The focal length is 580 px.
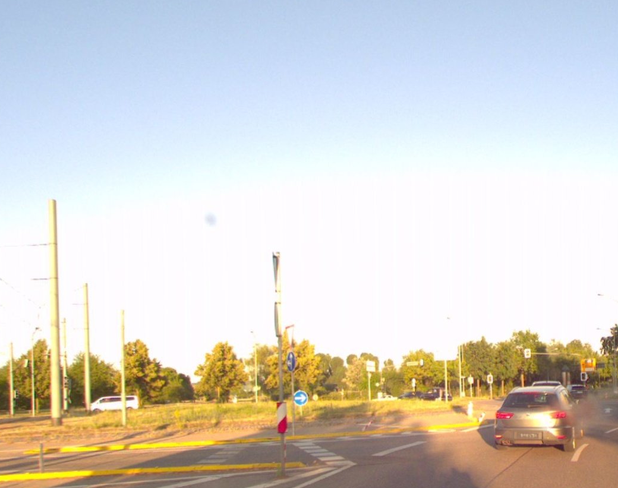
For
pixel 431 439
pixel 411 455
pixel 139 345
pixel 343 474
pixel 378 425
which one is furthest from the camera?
pixel 139 345

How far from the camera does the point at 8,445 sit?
17109 mm

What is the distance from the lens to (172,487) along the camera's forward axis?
8.57 meters

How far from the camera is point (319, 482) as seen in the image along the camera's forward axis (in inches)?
333

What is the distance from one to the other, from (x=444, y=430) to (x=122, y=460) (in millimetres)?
9128

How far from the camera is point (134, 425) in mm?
20433

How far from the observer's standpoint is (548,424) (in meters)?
10.4

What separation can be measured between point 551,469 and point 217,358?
73852 millimetres

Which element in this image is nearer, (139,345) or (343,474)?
(343,474)

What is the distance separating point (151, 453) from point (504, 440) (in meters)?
7.92

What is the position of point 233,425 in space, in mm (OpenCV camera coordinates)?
(-2556, 6124, 20041)

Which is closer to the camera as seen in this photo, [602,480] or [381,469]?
[602,480]

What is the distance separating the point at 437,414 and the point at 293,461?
592 inches

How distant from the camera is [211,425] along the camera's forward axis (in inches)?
794

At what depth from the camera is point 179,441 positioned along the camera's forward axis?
1521 cm

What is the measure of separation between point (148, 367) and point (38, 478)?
240ft

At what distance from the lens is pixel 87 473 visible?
10.2 meters

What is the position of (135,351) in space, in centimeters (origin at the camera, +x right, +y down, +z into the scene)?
(-2229, 1452, 8222)

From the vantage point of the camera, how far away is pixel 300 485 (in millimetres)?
8306

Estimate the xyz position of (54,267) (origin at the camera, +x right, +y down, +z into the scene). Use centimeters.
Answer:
(-925, 117, 2489)

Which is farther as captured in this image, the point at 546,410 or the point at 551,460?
the point at 546,410

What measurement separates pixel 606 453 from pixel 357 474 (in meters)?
5.37

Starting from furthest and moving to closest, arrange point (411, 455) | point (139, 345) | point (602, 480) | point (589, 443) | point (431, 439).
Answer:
1. point (139, 345)
2. point (431, 439)
3. point (589, 443)
4. point (411, 455)
5. point (602, 480)
